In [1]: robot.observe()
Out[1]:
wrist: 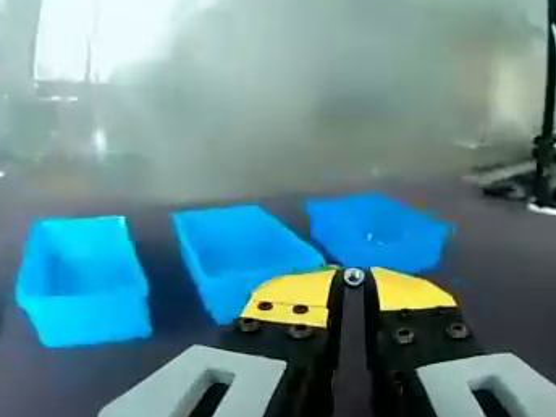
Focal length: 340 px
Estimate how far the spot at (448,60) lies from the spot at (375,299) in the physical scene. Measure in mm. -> ~918 mm
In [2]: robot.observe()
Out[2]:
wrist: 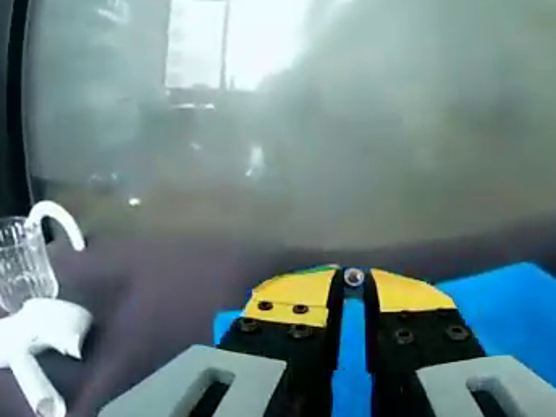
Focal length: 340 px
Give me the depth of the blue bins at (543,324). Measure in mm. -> ~234 mm
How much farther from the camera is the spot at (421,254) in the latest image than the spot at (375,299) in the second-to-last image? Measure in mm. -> 343 mm
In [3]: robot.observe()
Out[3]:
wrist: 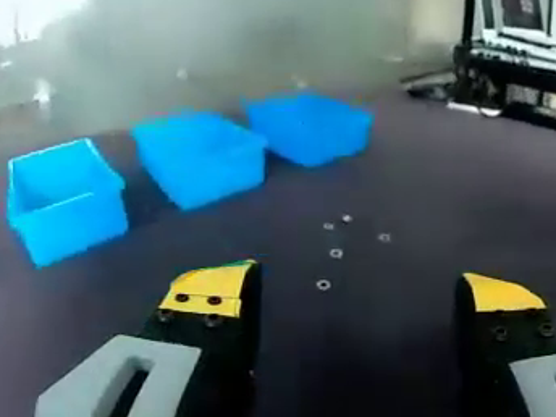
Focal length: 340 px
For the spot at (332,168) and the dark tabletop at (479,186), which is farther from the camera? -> The spot at (332,168)
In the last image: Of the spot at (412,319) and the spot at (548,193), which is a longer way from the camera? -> The spot at (548,193)
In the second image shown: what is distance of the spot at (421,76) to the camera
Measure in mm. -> ~408 mm
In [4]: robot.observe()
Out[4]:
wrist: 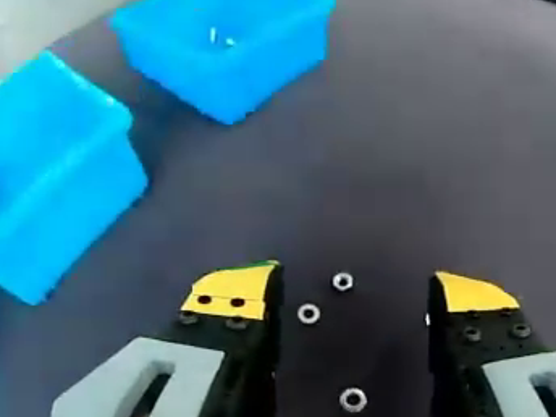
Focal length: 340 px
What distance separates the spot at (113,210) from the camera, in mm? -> ~175 mm
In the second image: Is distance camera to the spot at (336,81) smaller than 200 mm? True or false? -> False
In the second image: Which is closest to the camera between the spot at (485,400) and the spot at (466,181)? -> The spot at (485,400)
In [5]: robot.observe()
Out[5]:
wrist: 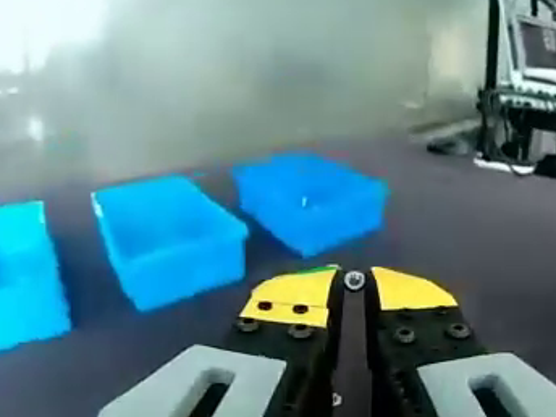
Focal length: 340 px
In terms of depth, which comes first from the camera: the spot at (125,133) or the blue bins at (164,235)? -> The blue bins at (164,235)
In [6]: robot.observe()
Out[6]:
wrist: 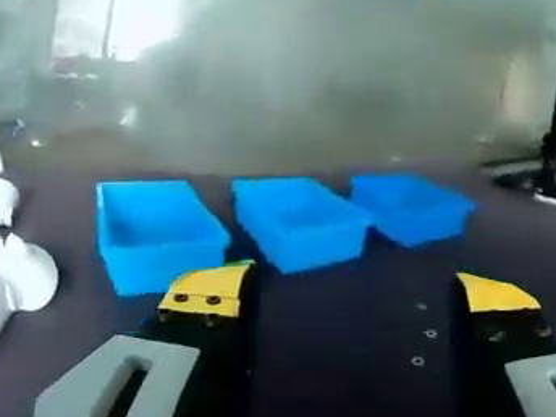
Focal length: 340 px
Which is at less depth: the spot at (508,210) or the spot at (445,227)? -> The spot at (445,227)
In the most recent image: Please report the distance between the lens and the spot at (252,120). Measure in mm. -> ~658 mm
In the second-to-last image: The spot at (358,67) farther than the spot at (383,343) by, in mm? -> ~704 mm
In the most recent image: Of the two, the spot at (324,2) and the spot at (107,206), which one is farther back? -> The spot at (324,2)
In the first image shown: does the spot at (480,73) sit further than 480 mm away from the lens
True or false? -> True
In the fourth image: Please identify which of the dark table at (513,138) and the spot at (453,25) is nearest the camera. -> The dark table at (513,138)
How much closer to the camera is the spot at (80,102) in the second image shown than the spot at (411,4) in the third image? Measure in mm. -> 533 mm
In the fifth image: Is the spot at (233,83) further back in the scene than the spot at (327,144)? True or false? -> False
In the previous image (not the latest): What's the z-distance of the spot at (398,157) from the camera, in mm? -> ~638 mm
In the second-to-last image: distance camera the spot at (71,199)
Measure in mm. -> ~455 mm
